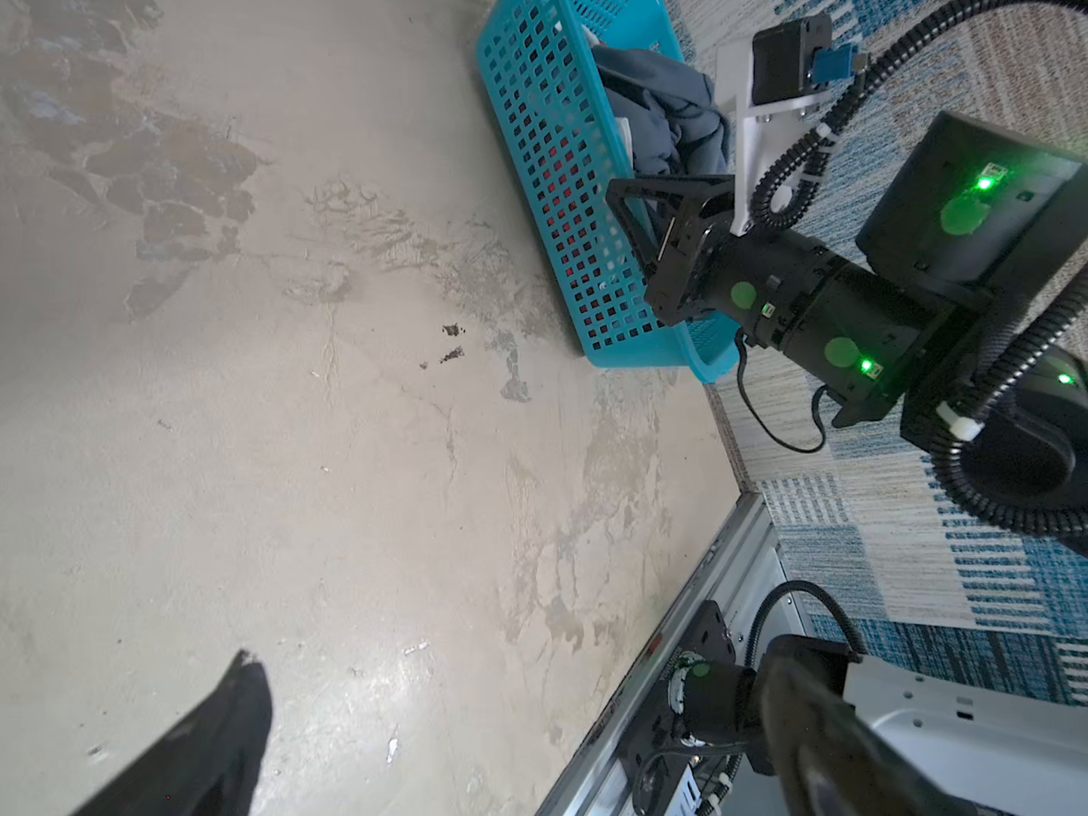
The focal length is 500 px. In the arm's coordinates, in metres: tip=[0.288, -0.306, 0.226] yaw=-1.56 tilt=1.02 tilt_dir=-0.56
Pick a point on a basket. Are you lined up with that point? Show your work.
Basket: pixel (533, 53)
Going straight down, the gripper lands at: (223, 627)
Error right in the image: about 0.132 m
Error up in the image: about 0.387 m
Image right, in the arm's axes = (cos(yaw), sin(yaw)) = (cos(-1.56), sin(-1.56)) = (0.011, -1.000)
Image up, in the arm's axes = (-sin(yaw), cos(yaw)) = (1.000, 0.011)
Move = error right * image right + error up * image up = 0.132 * (0.011, -1.000) + 0.387 * (1.000, 0.011) = (0.388, -0.128) m
Goal = tip + move = (0.288, -0.306) + (0.388, -0.128) = (0.676, -0.434) m
Distance to move = sqrt(0.388^2 + (-0.128)^2) = 0.409 m
Lined up (within 0.02 m)? 0.409 >= 0.02, so no
